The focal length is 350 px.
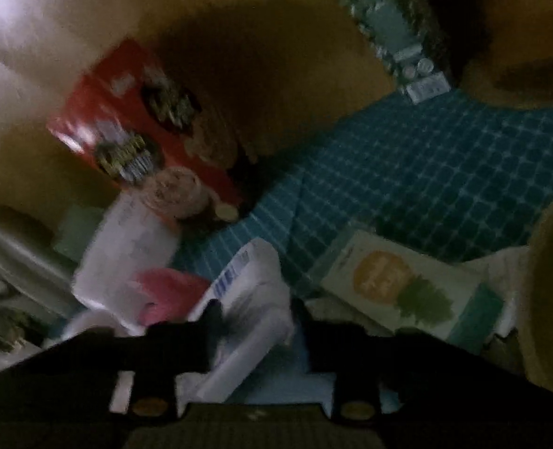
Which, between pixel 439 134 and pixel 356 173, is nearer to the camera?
pixel 439 134

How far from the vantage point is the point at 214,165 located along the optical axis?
0.941ft

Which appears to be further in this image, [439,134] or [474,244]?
[439,134]

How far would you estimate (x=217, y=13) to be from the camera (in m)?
0.269

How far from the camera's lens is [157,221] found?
1.107 feet

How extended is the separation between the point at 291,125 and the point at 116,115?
183 millimetres

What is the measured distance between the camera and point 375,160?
249mm

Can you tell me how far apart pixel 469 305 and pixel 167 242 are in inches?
11.17

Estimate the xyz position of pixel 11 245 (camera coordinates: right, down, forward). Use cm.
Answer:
(-39.1, 3.3, 40.8)

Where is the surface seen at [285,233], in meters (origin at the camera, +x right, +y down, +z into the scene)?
(0.007, 0.007, 0.268)

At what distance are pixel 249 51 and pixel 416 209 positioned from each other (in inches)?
8.36

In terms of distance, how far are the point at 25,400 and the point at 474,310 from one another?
6.21 inches

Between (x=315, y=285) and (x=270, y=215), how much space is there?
94 millimetres

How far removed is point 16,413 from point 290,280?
203 mm

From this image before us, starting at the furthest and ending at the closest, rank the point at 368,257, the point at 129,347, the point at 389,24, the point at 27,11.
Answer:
the point at 27,11, the point at 389,24, the point at 368,257, the point at 129,347

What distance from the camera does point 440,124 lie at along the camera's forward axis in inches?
8.74

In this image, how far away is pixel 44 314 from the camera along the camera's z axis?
55.0cm

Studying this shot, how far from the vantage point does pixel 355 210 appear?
23.3 centimetres

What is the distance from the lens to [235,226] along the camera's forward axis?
1.062ft

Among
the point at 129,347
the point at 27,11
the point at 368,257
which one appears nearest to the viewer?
the point at 129,347

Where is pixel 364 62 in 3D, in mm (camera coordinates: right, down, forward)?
(82, -147, 289)

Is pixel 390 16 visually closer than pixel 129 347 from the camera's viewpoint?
No
